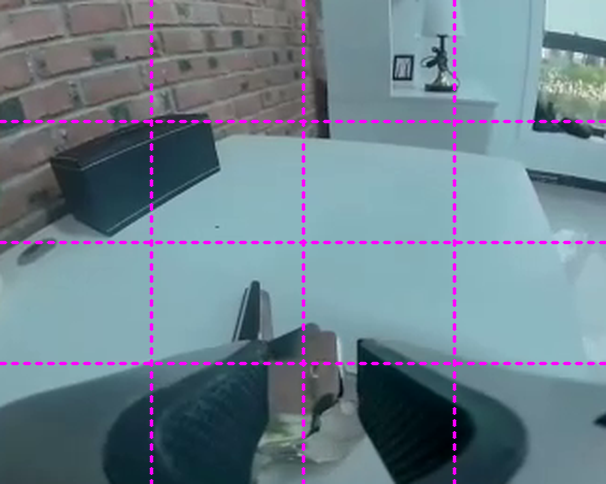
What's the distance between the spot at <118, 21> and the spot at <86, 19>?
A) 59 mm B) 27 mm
A
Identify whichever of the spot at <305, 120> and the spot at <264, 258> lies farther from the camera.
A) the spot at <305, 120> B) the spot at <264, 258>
A
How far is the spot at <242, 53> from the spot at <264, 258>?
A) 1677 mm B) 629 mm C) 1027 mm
B
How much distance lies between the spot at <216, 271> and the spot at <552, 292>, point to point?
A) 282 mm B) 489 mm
A
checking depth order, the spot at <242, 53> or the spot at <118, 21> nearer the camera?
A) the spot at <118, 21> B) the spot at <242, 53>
A
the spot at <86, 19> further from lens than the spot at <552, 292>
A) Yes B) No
A
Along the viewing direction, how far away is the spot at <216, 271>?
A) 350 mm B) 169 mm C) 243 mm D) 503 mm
C
